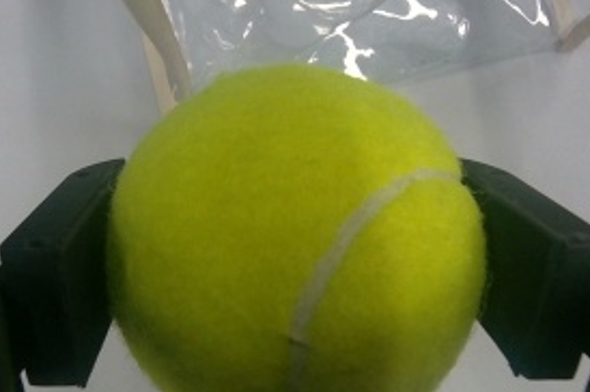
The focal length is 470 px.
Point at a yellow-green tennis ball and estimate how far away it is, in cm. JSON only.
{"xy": [293, 263], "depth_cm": 6.3}
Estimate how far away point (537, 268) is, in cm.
7.2
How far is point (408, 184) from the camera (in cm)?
6.9
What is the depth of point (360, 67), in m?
0.285
